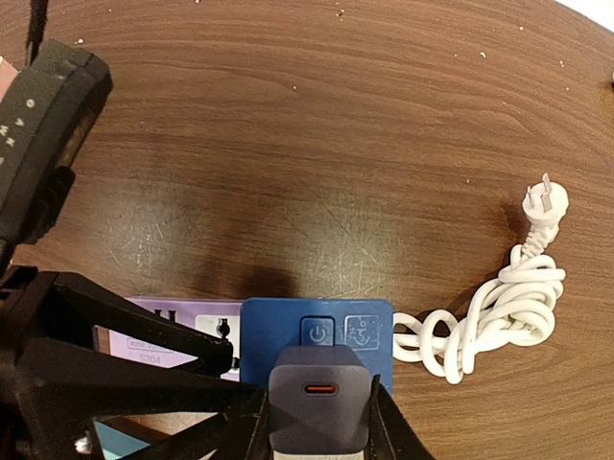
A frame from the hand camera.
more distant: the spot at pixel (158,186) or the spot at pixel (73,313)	the spot at pixel (158,186)
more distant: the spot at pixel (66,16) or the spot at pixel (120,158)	the spot at pixel (66,16)
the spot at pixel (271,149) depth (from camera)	0.226 m
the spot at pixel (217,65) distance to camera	0.239 m
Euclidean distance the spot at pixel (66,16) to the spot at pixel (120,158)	0.255 m
